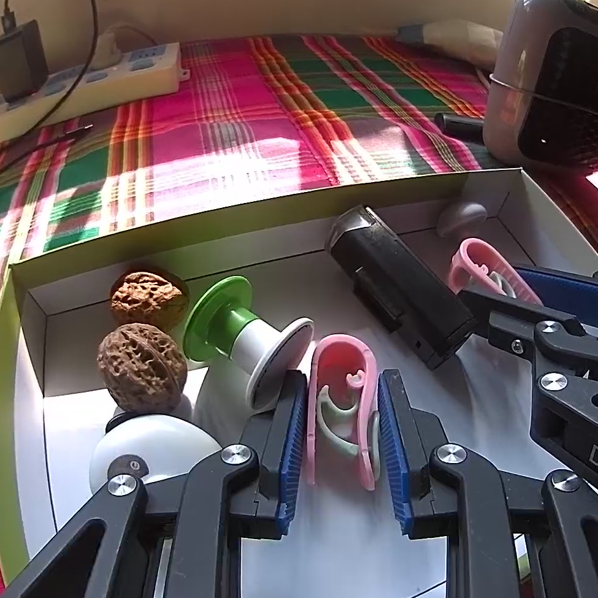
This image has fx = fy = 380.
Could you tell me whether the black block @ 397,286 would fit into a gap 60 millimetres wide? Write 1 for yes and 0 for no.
1
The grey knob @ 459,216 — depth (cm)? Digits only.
16.4
